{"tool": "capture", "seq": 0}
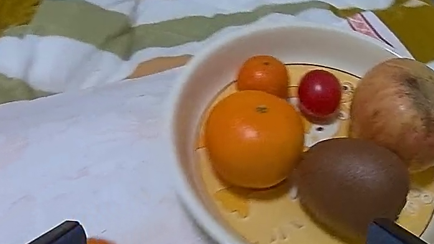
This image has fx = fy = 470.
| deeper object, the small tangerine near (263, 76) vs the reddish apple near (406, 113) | small tangerine |
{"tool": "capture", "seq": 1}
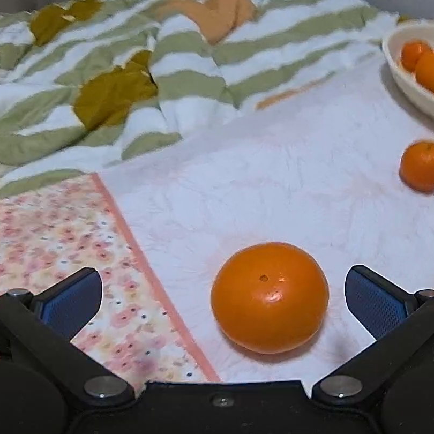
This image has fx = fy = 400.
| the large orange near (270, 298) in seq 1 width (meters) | 0.06 |
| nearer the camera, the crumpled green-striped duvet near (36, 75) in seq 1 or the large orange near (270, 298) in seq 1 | large orange |
